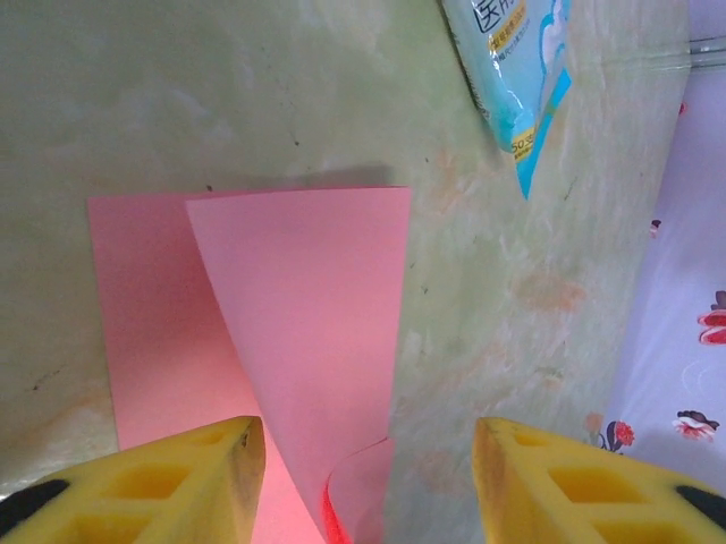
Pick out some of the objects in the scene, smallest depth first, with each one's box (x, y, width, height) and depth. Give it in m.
1. pink paper: [88, 194, 236, 350], 0.109 m
2. pink paper: [187, 188, 223, 349], 0.132 m
3. blue wipes packet: [441, 0, 130, 198], 0.168 m

